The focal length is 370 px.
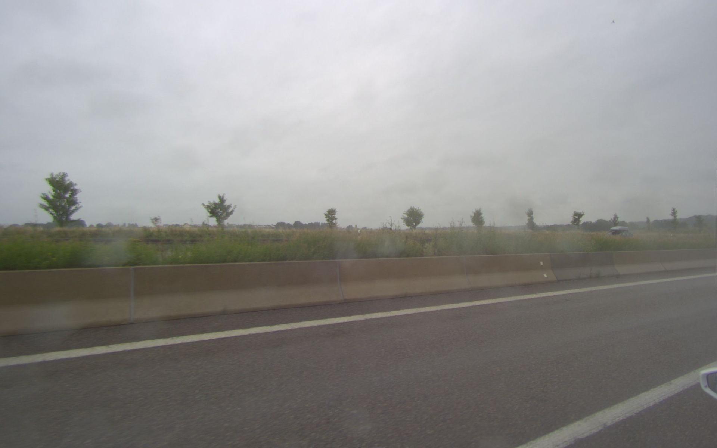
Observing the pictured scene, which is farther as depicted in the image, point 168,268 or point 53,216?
point 53,216

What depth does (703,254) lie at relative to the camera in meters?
16.8

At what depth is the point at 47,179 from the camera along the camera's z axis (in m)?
24.6

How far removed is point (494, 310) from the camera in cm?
641

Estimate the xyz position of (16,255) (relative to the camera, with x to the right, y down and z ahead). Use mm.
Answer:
(-4832, 392, 5156)

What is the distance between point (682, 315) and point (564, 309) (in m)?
1.98

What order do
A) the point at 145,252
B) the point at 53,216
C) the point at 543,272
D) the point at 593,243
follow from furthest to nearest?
the point at 53,216 > the point at 593,243 > the point at 543,272 > the point at 145,252

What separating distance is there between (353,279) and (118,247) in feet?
13.6

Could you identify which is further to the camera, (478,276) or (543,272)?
(543,272)

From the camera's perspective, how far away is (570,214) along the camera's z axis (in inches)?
2160

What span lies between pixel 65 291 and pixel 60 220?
2586 centimetres

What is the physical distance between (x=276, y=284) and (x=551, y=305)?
5080 mm

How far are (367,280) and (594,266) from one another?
8.61 metres

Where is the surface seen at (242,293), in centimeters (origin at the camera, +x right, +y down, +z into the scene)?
(-207, 112, 645)

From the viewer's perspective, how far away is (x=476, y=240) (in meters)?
10.4

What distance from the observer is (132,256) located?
6.02 m

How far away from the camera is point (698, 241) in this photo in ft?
58.9

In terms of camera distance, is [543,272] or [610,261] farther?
[610,261]

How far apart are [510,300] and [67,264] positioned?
25.2 feet

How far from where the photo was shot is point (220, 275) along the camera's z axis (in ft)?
20.5

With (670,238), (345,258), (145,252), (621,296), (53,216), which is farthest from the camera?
(53,216)

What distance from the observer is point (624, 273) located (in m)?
12.5

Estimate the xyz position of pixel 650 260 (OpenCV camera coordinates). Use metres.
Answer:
(10.92, 1.23, 13.88)
